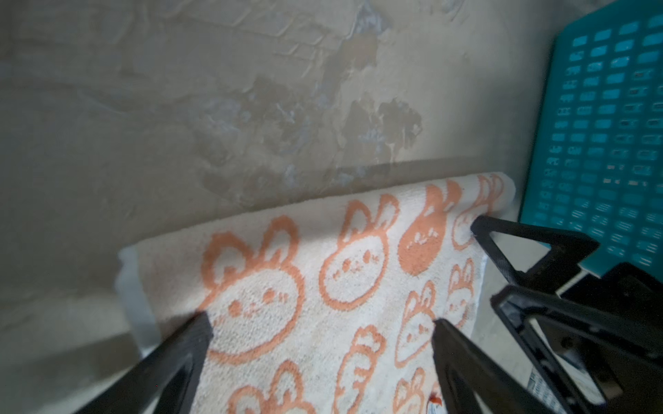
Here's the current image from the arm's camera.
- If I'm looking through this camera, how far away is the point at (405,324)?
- Close to 172 millimetres.
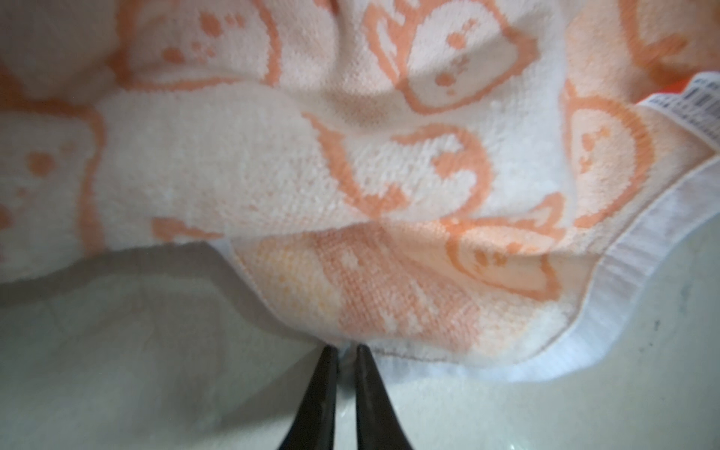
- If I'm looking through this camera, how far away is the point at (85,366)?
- Close to 74 millimetres.
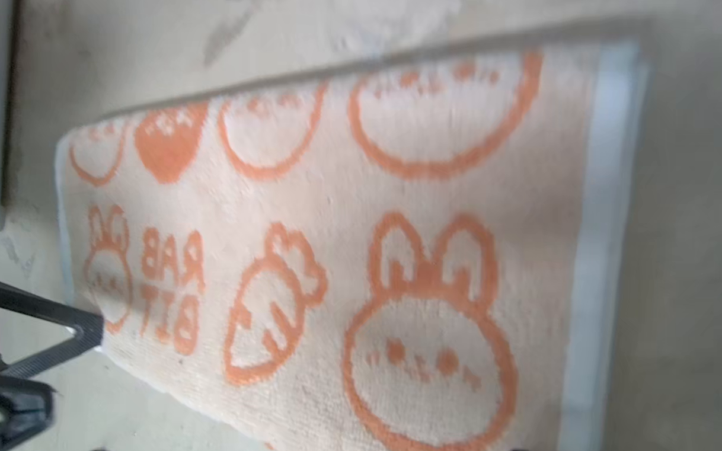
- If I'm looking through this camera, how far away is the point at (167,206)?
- Close to 172 millimetres.
